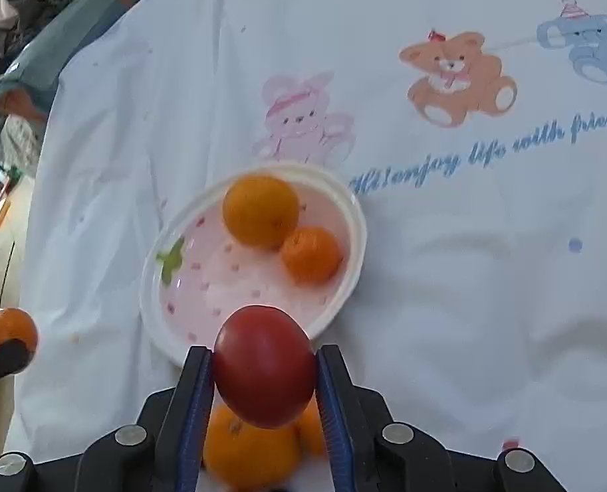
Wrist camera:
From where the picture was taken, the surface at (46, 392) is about 13 in away.
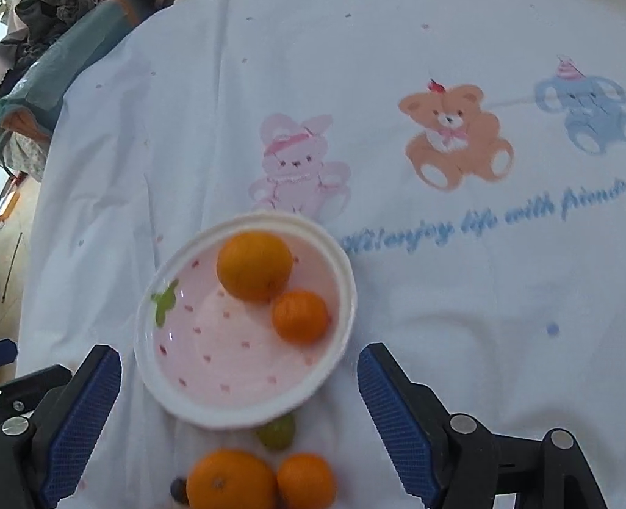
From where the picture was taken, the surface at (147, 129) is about 19 in away.
